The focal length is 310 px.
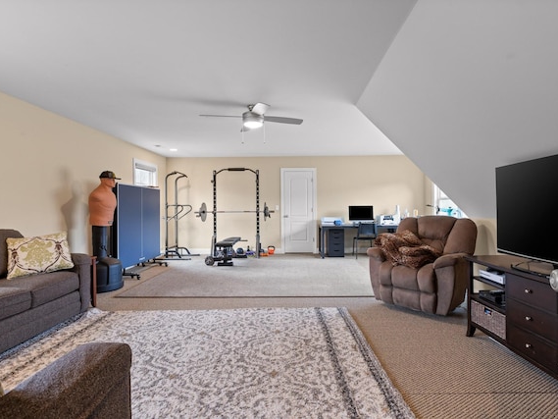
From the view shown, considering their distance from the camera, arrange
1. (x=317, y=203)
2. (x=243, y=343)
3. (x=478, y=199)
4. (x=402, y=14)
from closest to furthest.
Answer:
(x=402, y=14), (x=243, y=343), (x=478, y=199), (x=317, y=203)

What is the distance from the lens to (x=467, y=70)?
198 cm

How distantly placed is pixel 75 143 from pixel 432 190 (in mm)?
6746

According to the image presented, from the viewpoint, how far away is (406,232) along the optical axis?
148 inches

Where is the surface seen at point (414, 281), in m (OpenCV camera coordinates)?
(1.37, 0.73, 3.19)

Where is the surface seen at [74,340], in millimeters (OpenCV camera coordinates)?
(-1687, 1082, 2593)

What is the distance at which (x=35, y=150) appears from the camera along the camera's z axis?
3754 mm

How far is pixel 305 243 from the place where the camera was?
7565 mm

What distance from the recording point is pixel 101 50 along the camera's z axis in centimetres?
243

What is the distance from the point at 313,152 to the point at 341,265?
257 centimetres

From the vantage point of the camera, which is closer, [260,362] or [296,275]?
[260,362]

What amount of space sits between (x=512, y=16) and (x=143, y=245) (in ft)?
18.7

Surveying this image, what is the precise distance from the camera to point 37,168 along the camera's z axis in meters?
3.79

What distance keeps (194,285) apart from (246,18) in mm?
3554

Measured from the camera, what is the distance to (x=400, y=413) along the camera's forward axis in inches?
67.0

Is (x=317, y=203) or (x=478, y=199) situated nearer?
(x=478, y=199)

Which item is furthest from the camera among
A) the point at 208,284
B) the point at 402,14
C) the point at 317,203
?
the point at 317,203

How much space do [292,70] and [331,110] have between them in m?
1.28

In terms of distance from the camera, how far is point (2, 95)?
131 inches

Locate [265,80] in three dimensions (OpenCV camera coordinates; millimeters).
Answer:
(-130, -1228, 3008)

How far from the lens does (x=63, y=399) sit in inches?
34.4

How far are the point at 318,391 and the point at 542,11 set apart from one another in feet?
7.35

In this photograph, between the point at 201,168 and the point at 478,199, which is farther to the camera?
the point at 201,168
